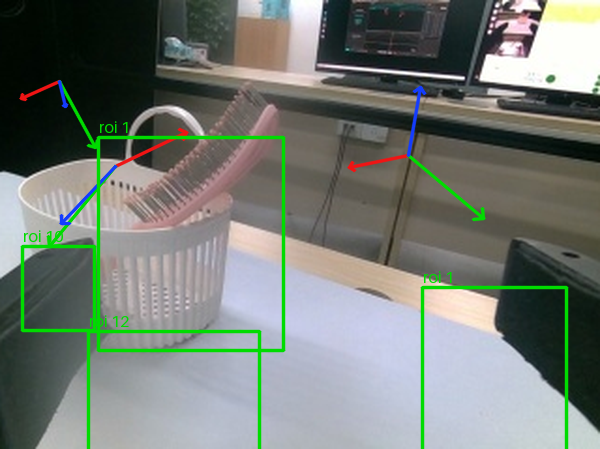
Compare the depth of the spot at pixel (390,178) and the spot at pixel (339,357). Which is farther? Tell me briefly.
The spot at pixel (390,178) lies farther out.
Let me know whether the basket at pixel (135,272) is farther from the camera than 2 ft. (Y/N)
N
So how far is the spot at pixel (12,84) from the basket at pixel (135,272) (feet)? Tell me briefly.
It's about 4.9 ft.
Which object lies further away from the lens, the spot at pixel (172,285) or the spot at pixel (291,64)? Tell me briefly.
That would be the spot at pixel (291,64).
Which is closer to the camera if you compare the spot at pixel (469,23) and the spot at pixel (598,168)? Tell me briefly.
The spot at pixel (598,168) is nearer.
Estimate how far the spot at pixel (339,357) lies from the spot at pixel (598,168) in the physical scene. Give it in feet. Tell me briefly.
About 4.1 ft, straight-line.
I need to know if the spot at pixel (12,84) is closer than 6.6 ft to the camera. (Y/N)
Y
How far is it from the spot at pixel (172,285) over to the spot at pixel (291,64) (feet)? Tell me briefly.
Approximately 14.0 ft.
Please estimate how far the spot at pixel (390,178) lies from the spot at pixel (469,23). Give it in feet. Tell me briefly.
Around 2.1 ft.
